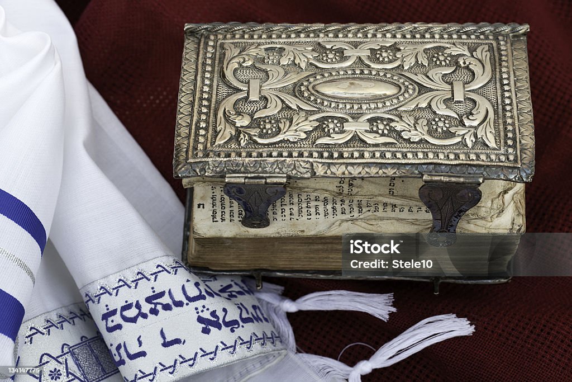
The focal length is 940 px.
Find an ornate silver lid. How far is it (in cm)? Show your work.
Position in the image: (356, 100)
Opposite edges: (179, 100), (530, 106)
Apparent size = √((530 - 179)² + (106 - 100)²) = 351 px
Actual size ≈ 14.7 cm
Distance from the camera = focal length × actual size / apparent size = 940 × 14.7 / 351 = 39.4 cm
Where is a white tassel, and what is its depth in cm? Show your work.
Position in the image: (320, 303)
Opposite edges: (266, 311), (391, 300)
Apparent size = √((391 - 266)² + (311 - 300)²) = 125 px
Actual size ≈ 5.8 cm
Distance from the camera = focal length × actual size / apparent size = 940 × 5.8 / 125 = 43.6 cm
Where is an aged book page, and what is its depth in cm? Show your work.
Position in the image: (328, 221)
Opposite edges: (190, 239), (522, 200)
Apparent size = √((522 - 190)² + (239 - 200)²) = 334 px
Actual size ≈ 14.3 cm
Distance from the camera = focal length × actual size / apparent size = 940 × 14.3 / 334 = 40.2 cm
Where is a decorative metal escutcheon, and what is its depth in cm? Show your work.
Position in the image: (447, 208)
Opposite edges: (434, 245), (456, 184)
Apparent size = √((456 - 434)² + (245 - 184)²) = 65 px
Actual size ≈ 2.7 cm
Distance from the camera = focal length × actual size / apparent size = 940 × 2.7 / 65 = 39.0 cm
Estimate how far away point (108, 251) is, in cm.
40.3
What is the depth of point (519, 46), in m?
0.407
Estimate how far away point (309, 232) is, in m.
0.402
